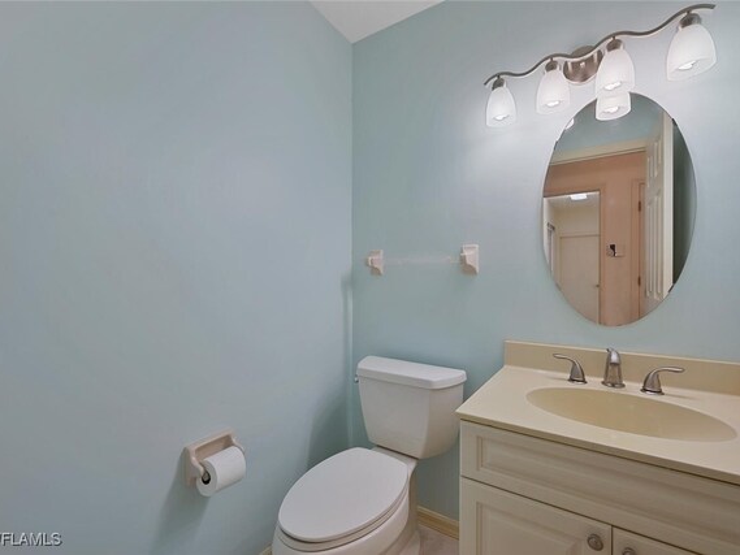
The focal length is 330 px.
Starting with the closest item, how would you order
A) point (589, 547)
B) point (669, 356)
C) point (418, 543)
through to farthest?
1. point (589, 547)
2. point (669, 356)
3. point (418, 543)

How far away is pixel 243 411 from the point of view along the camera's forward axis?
129cm

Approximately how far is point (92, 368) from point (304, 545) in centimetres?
76

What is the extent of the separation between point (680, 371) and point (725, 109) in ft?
2.71

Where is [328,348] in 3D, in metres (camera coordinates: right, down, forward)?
(-0.21, 0.36, 1.69)

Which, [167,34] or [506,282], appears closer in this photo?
[167,34]

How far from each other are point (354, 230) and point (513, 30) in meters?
1.13

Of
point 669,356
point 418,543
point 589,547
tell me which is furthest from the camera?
point 418,543

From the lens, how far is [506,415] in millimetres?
885

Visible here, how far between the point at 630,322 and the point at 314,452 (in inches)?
57.1

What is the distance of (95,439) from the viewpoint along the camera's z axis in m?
0.94

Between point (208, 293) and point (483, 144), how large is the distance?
1.25 metres

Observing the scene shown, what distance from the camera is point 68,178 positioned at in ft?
2.92

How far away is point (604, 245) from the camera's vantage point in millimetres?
1198

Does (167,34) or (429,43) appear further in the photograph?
(429,43)

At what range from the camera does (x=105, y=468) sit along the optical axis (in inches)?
37.6

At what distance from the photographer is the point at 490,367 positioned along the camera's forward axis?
1.39 m

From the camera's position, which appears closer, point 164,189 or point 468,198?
point 164,189

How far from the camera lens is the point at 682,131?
1026 mm

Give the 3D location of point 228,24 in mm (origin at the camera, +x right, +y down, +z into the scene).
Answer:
(-516, -933, 1244)

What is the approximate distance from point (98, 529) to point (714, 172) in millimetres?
2097

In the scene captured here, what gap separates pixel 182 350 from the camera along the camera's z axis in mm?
1125

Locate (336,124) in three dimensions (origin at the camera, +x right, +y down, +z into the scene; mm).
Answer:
(-171, -806, 1742)
